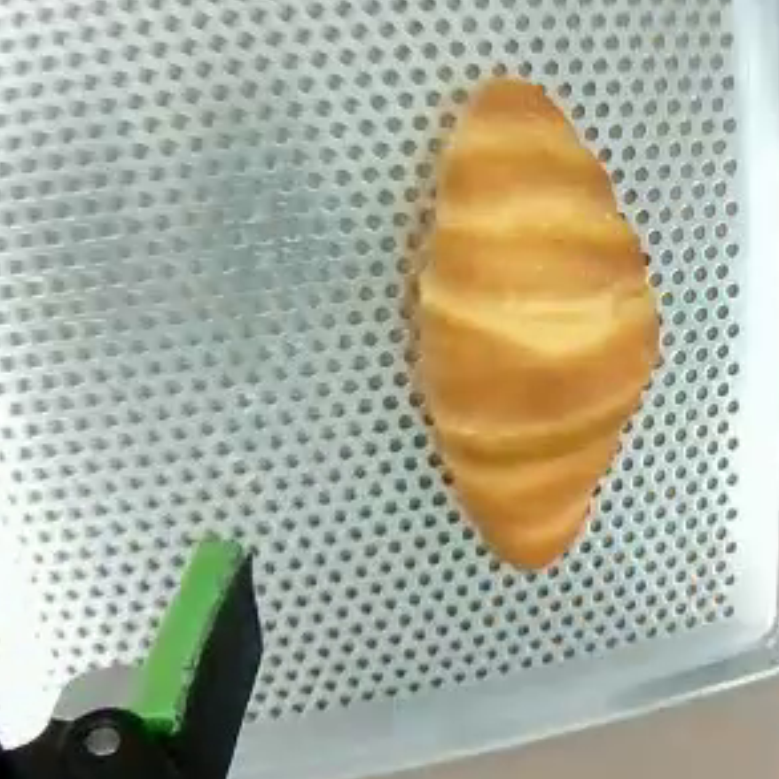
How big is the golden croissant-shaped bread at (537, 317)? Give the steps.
Actual size ≈ 14.0 cm
Edges: (537, 89), (537, 567)
Size in the image = 567 - 89 = 478 px
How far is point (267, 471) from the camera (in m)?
0.284
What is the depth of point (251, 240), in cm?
26.9
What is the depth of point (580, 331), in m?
0.250
